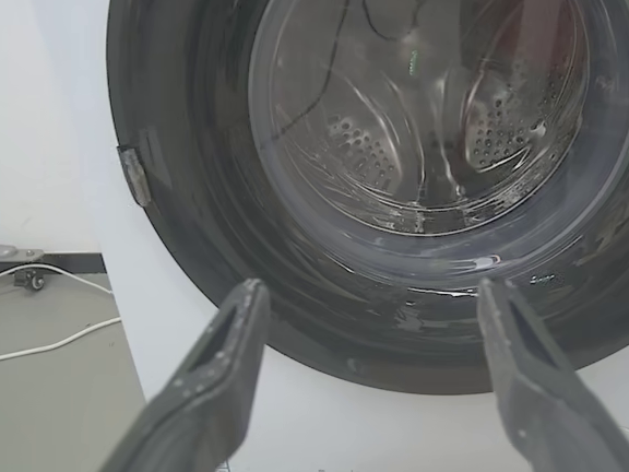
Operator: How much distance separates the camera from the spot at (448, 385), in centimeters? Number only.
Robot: 47.7
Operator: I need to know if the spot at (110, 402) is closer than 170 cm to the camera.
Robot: yes
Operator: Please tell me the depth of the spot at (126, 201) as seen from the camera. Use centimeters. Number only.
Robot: 48.2
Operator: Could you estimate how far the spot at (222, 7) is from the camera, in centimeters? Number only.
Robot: 39.2
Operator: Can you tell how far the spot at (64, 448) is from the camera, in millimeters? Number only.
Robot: 794
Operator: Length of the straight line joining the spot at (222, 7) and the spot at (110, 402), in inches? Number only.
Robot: 27.2
